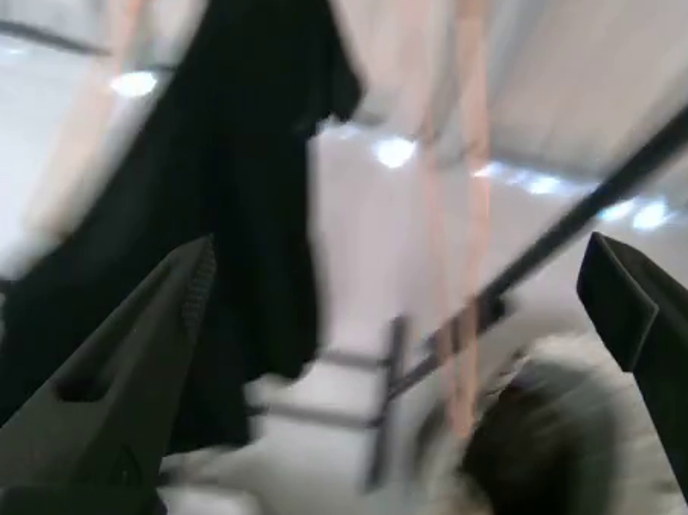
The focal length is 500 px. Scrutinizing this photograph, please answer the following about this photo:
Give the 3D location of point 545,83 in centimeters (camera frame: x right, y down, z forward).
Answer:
(49.4, -43.0, 120.0)

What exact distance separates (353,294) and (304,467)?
1.377 ft

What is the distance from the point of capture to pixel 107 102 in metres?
1.399

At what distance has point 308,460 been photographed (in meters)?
1.103

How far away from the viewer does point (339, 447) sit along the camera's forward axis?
1.120m

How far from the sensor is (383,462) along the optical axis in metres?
1.106

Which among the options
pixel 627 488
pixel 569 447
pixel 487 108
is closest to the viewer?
pixel 627 488

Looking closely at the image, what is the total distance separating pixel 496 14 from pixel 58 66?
1.197 metres

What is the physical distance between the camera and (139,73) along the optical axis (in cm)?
143.2

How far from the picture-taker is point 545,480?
1.058 m

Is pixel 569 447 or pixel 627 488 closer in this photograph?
pixel 627 488

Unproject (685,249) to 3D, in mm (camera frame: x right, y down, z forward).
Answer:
(997, -25, 1404)

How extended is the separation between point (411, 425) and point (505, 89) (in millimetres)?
852

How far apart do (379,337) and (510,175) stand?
626 millimetres

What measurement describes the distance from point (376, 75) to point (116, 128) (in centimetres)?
72.8

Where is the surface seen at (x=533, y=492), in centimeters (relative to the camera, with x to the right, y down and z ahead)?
(41.4, 51.6, 106.3)

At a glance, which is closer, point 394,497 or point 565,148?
point 394,497

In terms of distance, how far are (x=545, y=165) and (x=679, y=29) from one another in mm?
481

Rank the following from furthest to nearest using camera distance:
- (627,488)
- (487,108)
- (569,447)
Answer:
(487,108)
(569,447)
(627,488)

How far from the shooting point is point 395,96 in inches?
52.78

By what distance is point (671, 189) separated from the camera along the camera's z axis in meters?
1.355

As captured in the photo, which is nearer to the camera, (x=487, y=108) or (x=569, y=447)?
(x=569, y=447)

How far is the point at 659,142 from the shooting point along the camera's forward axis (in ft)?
0.830
